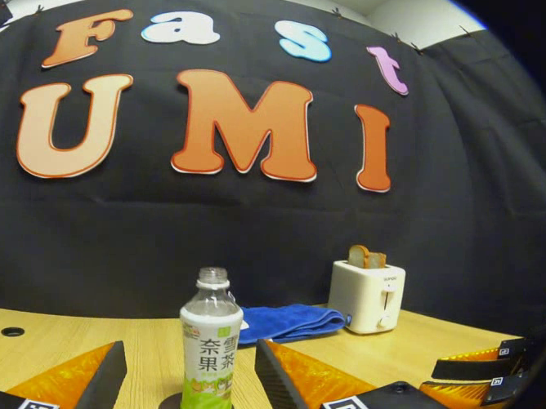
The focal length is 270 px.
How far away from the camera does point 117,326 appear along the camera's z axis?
428mm

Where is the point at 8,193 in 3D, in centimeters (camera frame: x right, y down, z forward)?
(-58.4, -5.4, 36.6)

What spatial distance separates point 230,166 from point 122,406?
0.545 m

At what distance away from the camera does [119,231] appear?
47.7 cm

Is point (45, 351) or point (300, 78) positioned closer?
point (45, 351)

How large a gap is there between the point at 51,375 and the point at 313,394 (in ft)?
0.394

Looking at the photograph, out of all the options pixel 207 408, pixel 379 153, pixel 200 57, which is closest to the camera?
pixel 207 408

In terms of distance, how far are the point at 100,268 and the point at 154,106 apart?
1.445ft

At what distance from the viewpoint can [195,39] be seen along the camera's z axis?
573mm

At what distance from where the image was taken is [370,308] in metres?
0.494

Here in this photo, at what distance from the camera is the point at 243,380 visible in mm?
293

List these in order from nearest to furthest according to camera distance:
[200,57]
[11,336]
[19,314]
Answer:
1. [11,336]
2. [19,314]
3. [200,57]

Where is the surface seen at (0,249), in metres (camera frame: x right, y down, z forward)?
(-0.615, 0.101, 0.345)

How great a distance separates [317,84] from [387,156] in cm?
31.7

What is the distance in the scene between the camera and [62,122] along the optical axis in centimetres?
43.0

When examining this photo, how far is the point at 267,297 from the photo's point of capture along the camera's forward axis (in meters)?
0.614

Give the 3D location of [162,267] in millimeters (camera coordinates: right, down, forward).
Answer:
(-237, 156, 513)

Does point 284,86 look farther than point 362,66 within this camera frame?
No

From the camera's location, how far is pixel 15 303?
351 millimetres

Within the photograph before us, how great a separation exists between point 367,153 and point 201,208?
0.512 m

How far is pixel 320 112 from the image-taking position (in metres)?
0.678

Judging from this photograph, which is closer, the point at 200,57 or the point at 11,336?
the point at 11,336

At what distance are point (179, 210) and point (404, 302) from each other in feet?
2.357
